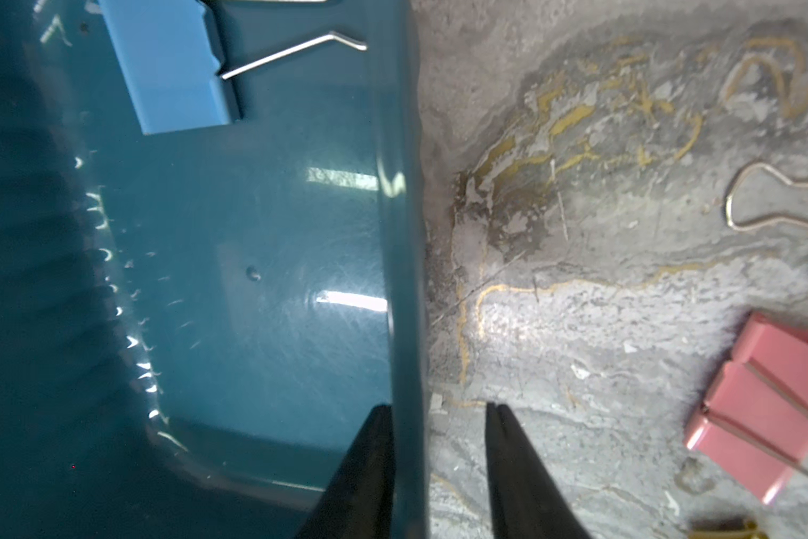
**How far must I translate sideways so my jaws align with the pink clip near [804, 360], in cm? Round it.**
11 to the right

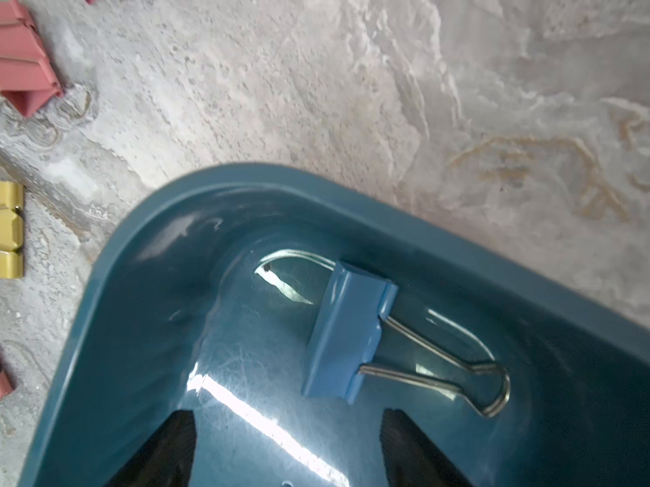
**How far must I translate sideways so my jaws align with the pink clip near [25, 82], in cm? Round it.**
13 to the left

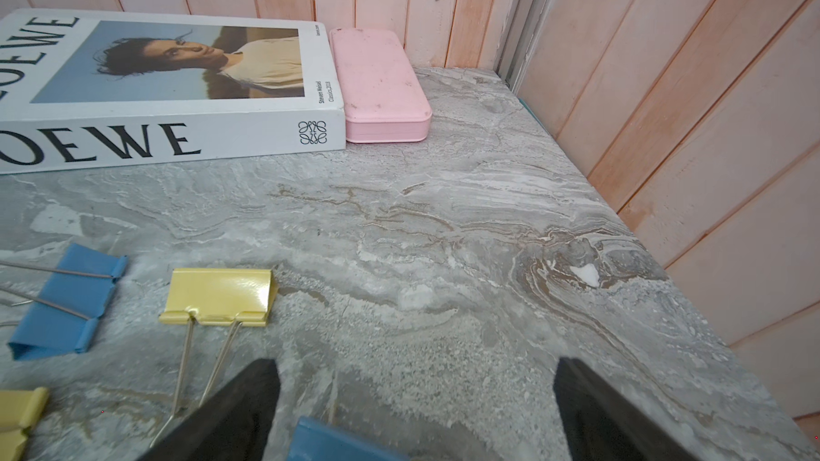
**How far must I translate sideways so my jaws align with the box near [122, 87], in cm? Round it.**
23 to the left

